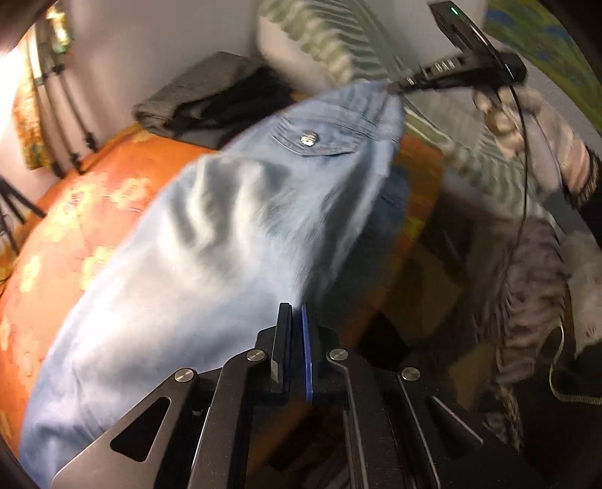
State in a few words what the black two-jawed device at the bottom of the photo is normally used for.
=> Gripping and holding objects
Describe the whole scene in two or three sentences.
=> A light blue denim garment is spread across an orange floral surface, with folded dark clothes behind it. A black gripper is in the foreground, and another black device at the upper right is at the garment's edge, near a gloved hand. Striped fabric and a cluttered dark area are visible on the right, with thin black stand legs on the left.
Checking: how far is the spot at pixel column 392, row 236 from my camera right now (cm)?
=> 25.2
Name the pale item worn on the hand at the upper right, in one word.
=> Glove
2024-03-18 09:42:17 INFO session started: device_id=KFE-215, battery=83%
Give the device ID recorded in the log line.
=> The device ID is KFE-215
